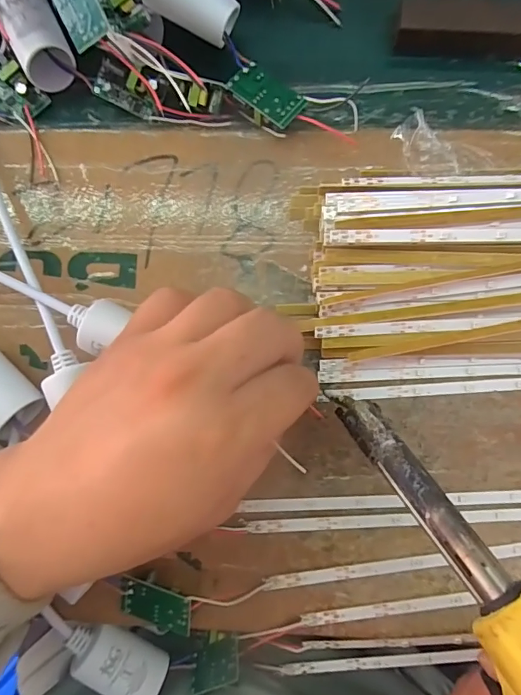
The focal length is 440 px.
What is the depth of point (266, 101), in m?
0.221
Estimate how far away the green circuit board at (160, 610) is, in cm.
21.6
